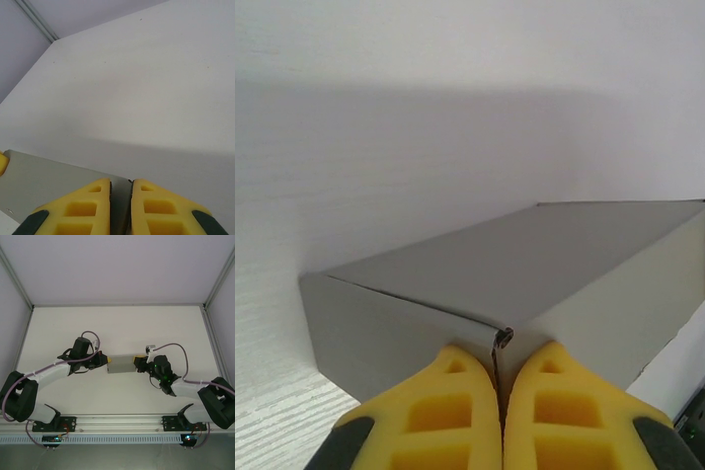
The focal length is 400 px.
(1) How far above or below the gripper's pointing line does the paper box at (570, 257) sit in the in-hand camera?
Solution: up: 0.009 m
(2) How much more must the gripper move forward for its fingers to be level with the paper box at (570, 257)?
Solution: roughly 0.039 m
(3) For the paper box at (570, 257), what's the left/right correction for the gripper?
Solution: right: 0.024 m
